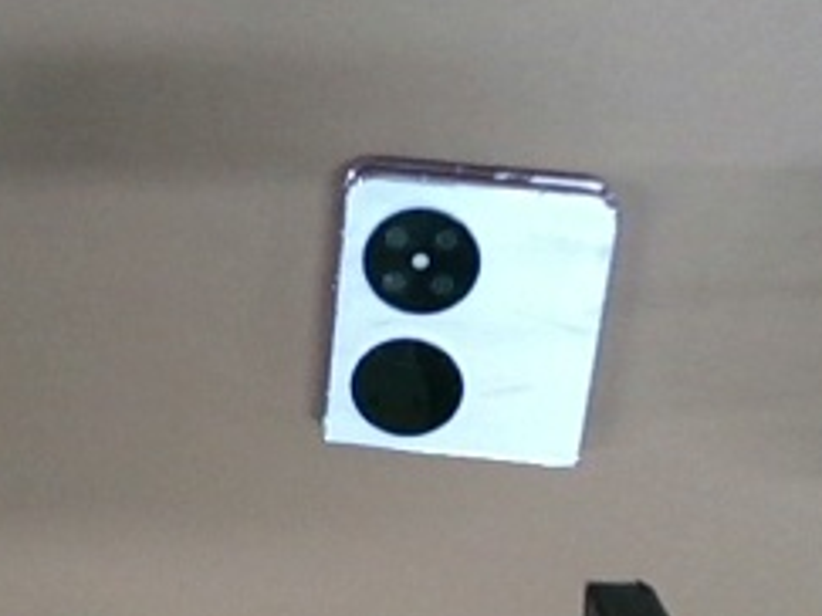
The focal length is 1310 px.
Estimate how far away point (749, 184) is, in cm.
36.4
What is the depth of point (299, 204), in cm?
37.7
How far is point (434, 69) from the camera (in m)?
0.361
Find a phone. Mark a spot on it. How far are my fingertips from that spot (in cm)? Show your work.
Where the fingertips would meet: pixel (199, 607), depth ≈ 16.4 cm
Phone: pixel (475, 269), depth ≈ 36.8 cm
Ahead = object depth − fingertip depth = 36.8 − 16.4 = 20.4 cm
Right of the fingertips ≈ 6.4 cm
Down from the fingertips ≈ -2.1 cm
Distance = √(ahead² + right² + down²) = √(20.4² + 6.4² + (-2.1)²) = 21.5 cm
